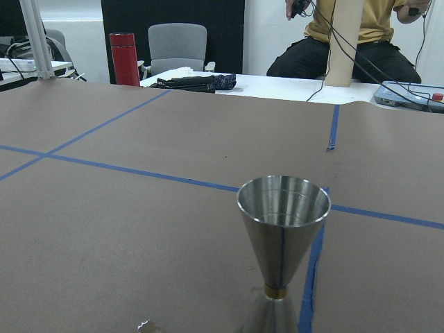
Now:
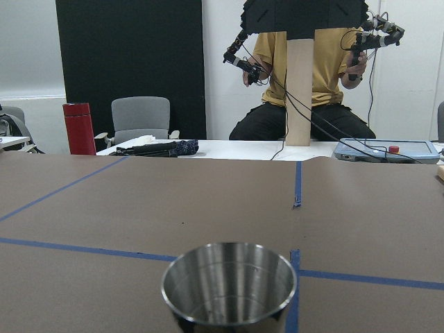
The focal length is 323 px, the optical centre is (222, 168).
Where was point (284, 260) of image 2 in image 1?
[323, 191]
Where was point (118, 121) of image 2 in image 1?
[155, 48]
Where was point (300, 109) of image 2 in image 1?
[344, 47]
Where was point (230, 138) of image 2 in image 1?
[268, 74]
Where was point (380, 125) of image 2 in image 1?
[428, 69]
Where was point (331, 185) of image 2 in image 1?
[366, 131]
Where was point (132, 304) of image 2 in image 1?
[188, 218]
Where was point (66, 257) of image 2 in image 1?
[130, 178]
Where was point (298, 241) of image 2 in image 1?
[329, 180]
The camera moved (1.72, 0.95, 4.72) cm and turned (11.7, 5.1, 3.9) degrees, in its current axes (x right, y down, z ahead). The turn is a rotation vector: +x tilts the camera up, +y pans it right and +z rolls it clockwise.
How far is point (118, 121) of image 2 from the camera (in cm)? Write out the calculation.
Same point in image 1: (155, 48)
Lens distortion: small
With the camera's turn undone = (155, 48) rotated by (-11.7, -5.1, -3.9) degrees = (123, 122)
Shift in x = 123 − 118 = 5 px, too small to triangulate
Depth by eye ≈ 239.4 cm
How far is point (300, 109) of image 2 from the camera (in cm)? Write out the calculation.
Same point in image 1: (344, 47)
Lens distortion: small
With the camera's turn undone = (344, 47) rotated by (-11.7, -5.1, -3.9) degrees = (301, 114)
Shift in y = 114 − 109 = 5 px, too small to triangulate
Depth by eye ≈ 122.8 cm
